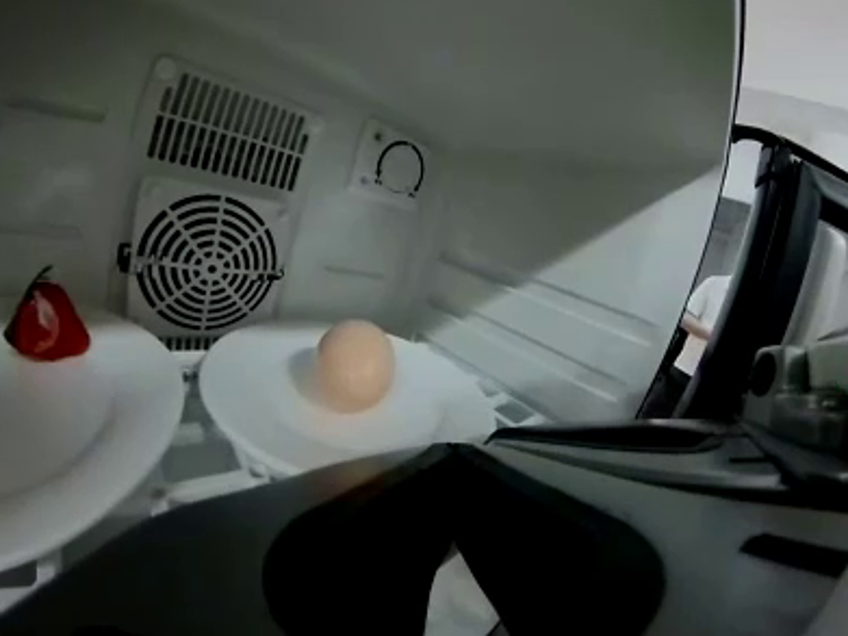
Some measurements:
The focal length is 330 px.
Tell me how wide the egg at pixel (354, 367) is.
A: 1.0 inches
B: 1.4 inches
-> B
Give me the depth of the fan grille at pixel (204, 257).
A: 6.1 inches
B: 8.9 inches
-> A
